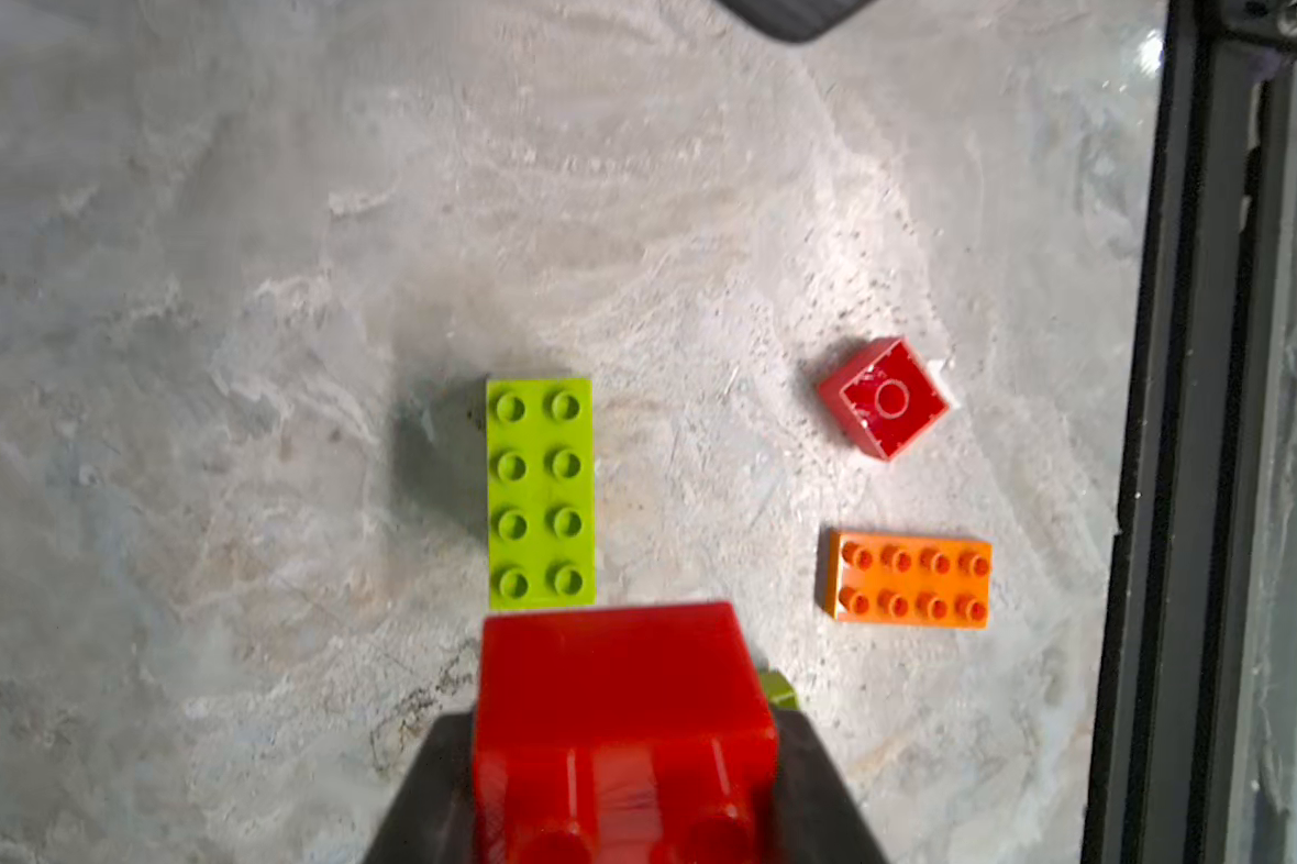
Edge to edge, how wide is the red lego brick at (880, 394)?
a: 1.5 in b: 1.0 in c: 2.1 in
a
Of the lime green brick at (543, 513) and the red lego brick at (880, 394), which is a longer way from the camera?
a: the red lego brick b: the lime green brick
a
